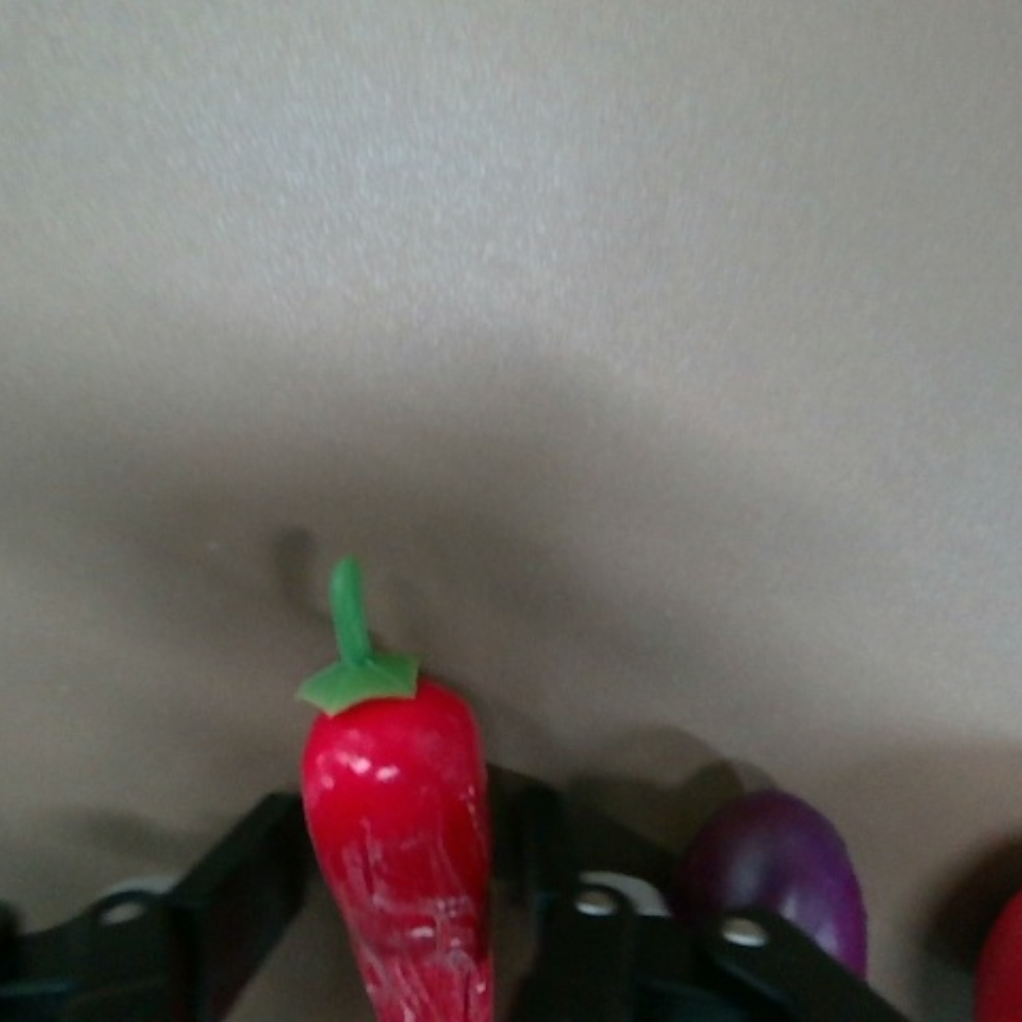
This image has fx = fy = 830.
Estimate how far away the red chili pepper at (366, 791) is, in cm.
13.5
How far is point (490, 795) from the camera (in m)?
0.152
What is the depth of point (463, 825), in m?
0.130
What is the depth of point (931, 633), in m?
0.151
